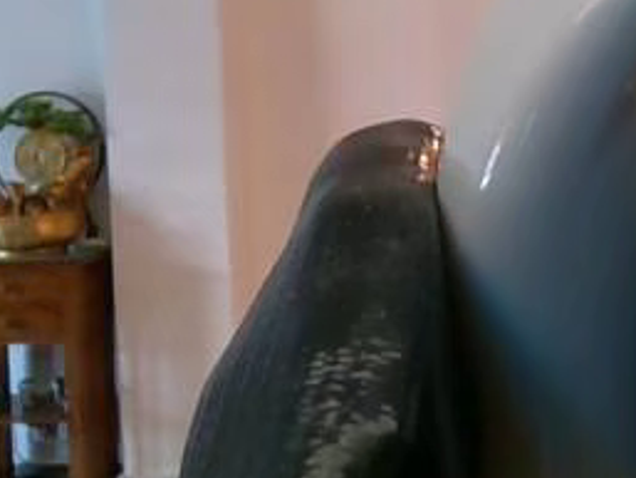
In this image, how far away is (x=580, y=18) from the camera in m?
0.065

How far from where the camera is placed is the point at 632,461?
76 mm

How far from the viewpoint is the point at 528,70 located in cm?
6.7

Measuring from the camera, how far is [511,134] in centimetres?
6.7

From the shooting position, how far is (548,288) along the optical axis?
6.9 cm

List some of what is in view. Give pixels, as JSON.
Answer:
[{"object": "gold ornament", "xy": [35, 186]}, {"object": "small wooden side stand", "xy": [30, 382]}]

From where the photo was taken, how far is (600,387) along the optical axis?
0.236ft

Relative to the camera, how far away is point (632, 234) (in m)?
0.066

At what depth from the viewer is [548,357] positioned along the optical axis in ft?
0.234
